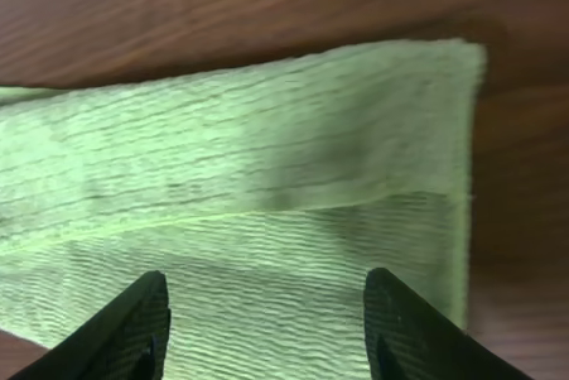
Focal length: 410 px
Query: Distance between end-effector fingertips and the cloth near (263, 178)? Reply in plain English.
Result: The straight-line distance between the gripper tips and the cloth near (263, 178) is 5.8 centimetres.
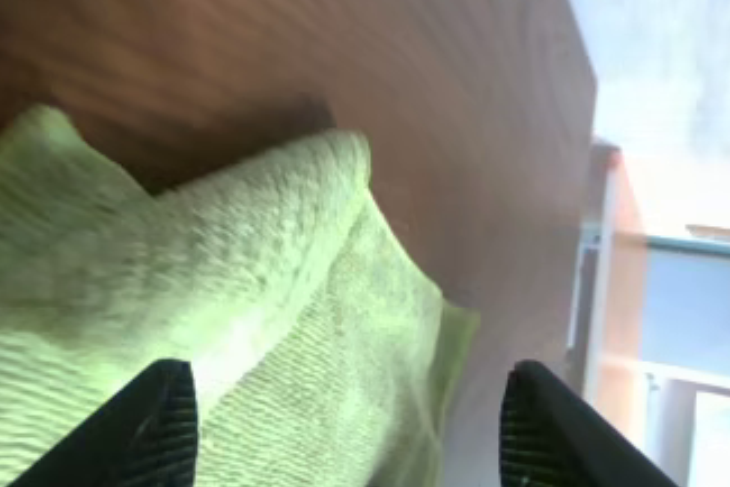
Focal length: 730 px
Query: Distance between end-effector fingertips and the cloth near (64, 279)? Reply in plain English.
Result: The straight-line distance between the gripper tips and the cloth near (64, 279) is 6.3 centimetres.
